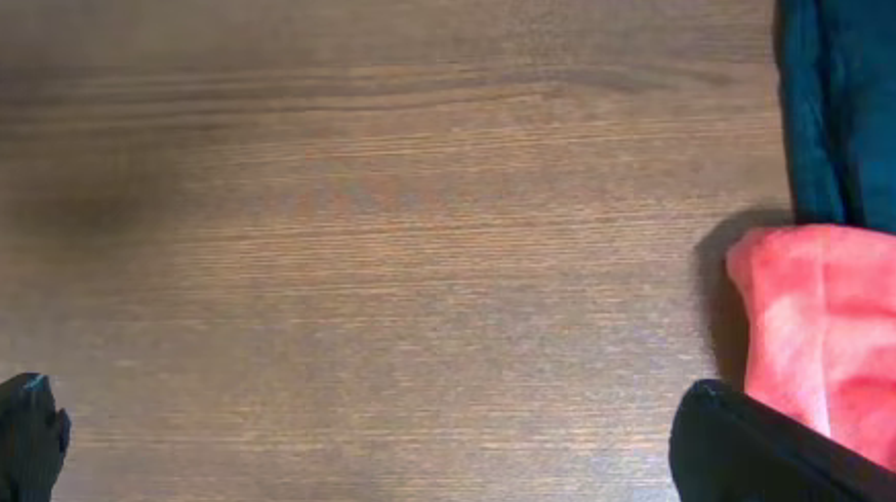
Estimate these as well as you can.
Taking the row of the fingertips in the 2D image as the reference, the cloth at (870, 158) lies above it.
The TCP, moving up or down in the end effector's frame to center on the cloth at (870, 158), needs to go 58 millimetres down.
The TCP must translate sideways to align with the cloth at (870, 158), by 245 millimetres to the right.
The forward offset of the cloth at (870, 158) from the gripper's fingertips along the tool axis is 224 millimetres.
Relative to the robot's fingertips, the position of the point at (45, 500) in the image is lower.
